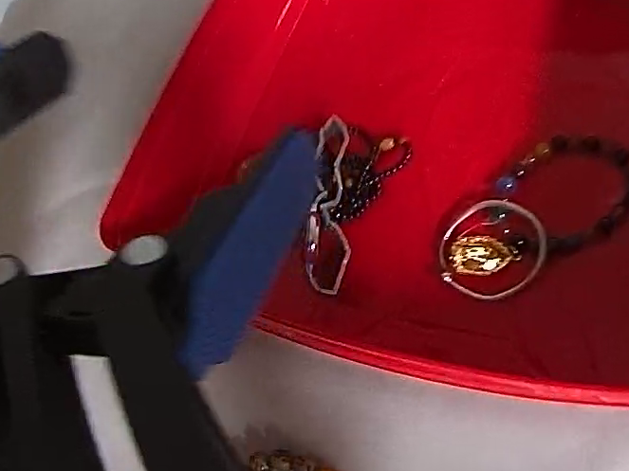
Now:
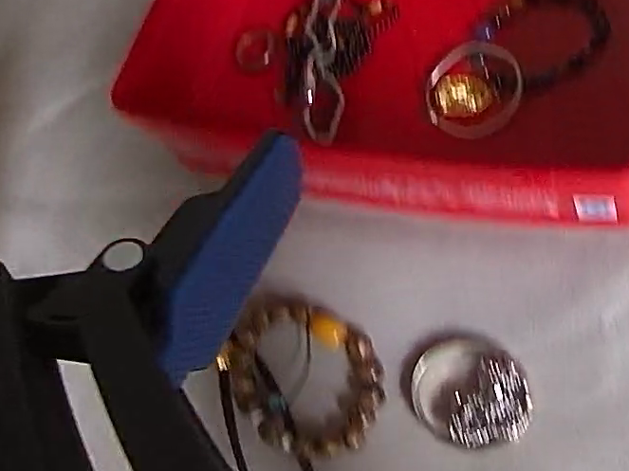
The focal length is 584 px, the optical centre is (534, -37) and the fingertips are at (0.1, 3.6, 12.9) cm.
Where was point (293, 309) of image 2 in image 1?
[293, 462]
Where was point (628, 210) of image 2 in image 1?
out of view
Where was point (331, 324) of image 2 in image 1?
out of view
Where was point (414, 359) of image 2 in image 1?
out of view
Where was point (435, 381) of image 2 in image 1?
out of view
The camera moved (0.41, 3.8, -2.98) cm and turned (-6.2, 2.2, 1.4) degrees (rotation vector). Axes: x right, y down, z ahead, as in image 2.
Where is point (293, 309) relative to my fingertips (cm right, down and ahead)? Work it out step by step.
Same point in image 1: (293, 462)
Lens distortion: too large to triangulate
Depth by eye: about 20.3 cm
Right of the camera: about -10.4 cm
Down from the camera: about 14.9 cm
From the fingertips = (right, down, depth) - fingertips = (-10.4, 14.9, 20.3) - (0.1, 3.6, 12.9) = (-10.5, 11.3, 7.4) cm
Would closing now pinch that exact spot? no
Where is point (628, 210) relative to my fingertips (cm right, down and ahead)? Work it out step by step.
Same point in image 1: out of view, so can't triangulate
Depth by eye: about 20.3 cm
Right of the camera: about 3.5 cm
Down from the camera: about 9.3 cm
From the fingertips = (right, down, depth) - fingertips = (3.5, 9.3, 20.3) - (0.1, 3.6, 12.9) = (3.4, 5.7, 7.4) cm
Would closing now pinch that exact spot? no
